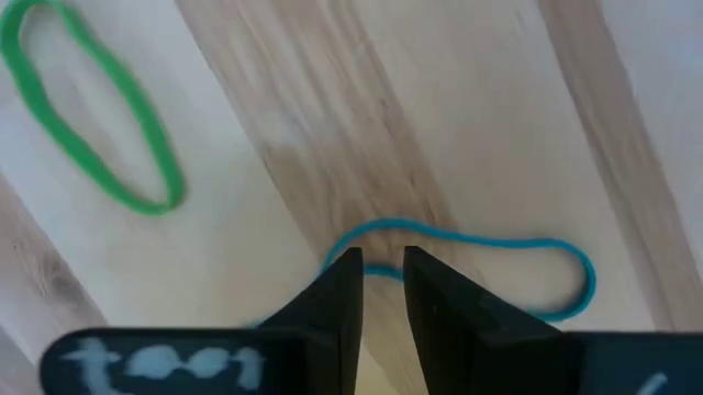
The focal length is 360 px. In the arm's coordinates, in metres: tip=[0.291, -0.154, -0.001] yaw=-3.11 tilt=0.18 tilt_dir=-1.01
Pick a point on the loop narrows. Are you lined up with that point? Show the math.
Loop narrows: at (378, 272)
Going straight down, the gripper lands at: (386, 255)
Offset right in the picture: about -0.003 m
Offset up in the picture: about -0.006 m
Picture right, in the arm's axes = (cos(yaw), sin(yaw)) = (cos(-3.11), sin(-3.11)) = (-1.000, -0.032)
Picture up, in the arm's axes = (-sin(yaw), cos(yaw)) = (0.032, -1.000)
Move = offset right * picture right + offset up * picture up = -0.003 * (-1.000, -0.032) + (-0.006) * (0.032, -1.000) = (0.003, 0.006) m
Goal = tip + move = (0.291, -0.154) + (0.003, 0.006) = (0.294, -0.148) m
Length of the move = sqrt(0.003^2 + 0.006^2) = 0.007 m
Lined up (within 0.02 m)? 0.007 < 0.02, so yes
